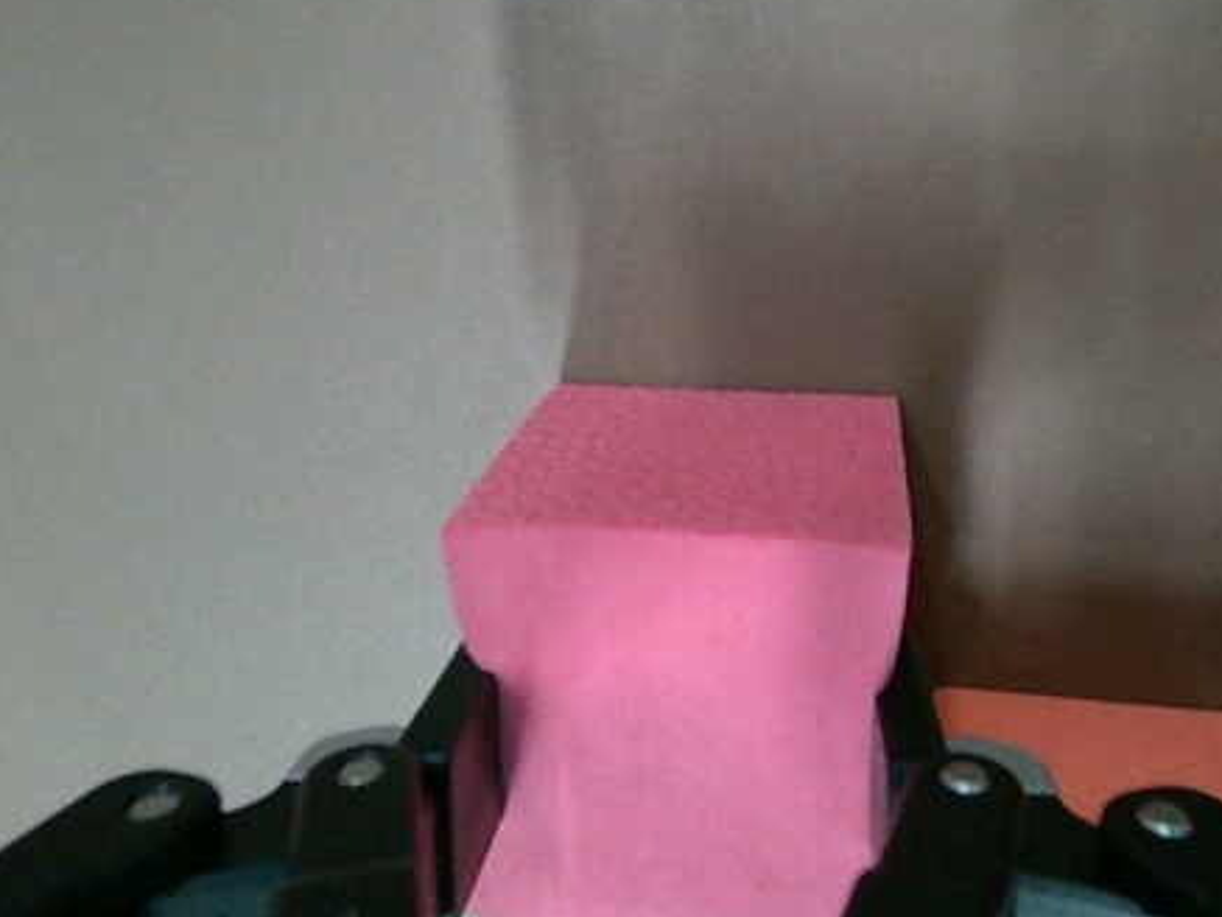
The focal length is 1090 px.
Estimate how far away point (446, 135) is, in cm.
17.8
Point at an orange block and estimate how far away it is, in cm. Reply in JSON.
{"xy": [1100, 753], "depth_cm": 19.0}
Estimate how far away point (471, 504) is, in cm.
13.9
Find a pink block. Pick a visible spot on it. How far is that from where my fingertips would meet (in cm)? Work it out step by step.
Where the fingertips would meet: at (689, 715), depth ≈ 16.4 cm
Pink block: at (678, 560), depth ≈ 13.2 cm
Forward = object depth − fingertip depth = 13.2 − 16.4 = -3.2 cm
Right of the fingertips ≈ 0.1 cm
Down from the fingertips ≈ -3.1 cm
Total distance = √(forward² + right² + down²) = √((-3.2)² + 0.1² + (-3.1)²) = 4.5 cm
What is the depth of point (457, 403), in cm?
19.2
